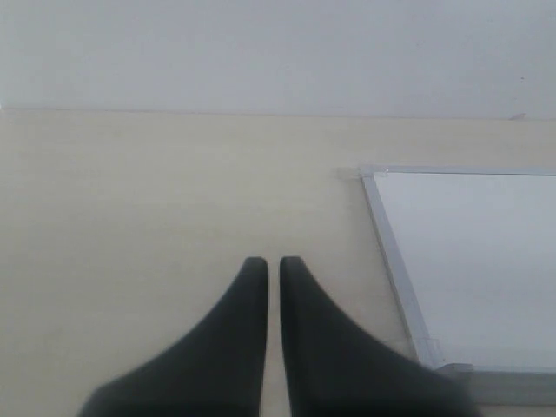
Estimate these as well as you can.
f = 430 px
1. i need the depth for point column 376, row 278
37.7 centimeters
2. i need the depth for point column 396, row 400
5.2 centimeters
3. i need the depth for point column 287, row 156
55.9 centimeters
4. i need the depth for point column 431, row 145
59.7 centimeters
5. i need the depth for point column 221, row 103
67.2 centimeters
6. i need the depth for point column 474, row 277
37.4 centimeters
